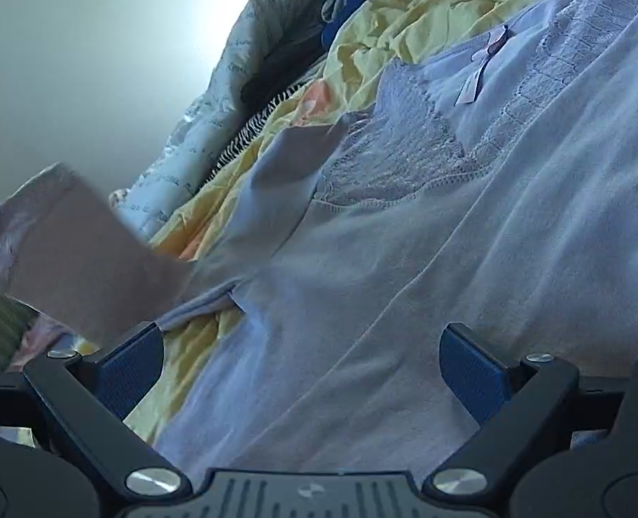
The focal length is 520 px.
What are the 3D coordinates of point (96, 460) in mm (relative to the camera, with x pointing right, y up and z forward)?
(-30, -28, 62)

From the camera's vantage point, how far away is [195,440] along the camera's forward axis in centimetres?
24.1

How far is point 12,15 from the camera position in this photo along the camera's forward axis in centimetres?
168.4

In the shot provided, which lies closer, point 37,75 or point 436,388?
point 436,388

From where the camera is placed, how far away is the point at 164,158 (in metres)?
1.184

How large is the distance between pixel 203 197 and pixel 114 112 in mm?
1546

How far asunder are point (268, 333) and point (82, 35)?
1990 mm

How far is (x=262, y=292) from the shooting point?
292mm

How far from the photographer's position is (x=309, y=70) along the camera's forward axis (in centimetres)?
82.6

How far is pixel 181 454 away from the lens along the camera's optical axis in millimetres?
242

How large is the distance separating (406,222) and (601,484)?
0.178 metres

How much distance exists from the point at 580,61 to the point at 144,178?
109.4 centimetres

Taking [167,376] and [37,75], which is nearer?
[167,376]

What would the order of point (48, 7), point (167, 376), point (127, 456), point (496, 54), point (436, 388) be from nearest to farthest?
point (127, 456)
point (436, 388)
point (496, 54)
point (167, 376)
point (48, 7)

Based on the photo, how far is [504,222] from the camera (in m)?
0.173

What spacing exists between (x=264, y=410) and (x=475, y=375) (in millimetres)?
125

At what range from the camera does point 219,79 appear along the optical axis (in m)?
1.048

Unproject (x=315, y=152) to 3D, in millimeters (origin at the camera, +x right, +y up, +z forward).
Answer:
(-2, 76, 368)

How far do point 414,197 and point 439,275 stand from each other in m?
0.063

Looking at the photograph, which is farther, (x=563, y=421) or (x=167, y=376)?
(x=167, y=376)

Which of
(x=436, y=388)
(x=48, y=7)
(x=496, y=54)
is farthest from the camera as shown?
(x=48, y=7)

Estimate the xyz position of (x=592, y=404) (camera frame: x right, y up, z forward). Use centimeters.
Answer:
(4.9, -2.7, 8.2)

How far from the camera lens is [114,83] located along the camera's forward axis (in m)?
1.875
